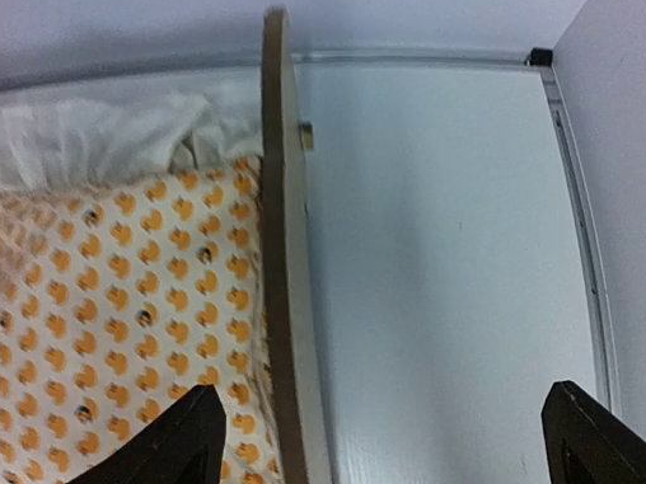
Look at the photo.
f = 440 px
The z-distance from the camera to the pillow at (131, 302) is 0.259 m.
With the gripper as reference, the pillow at (131, 302) sits to the left.
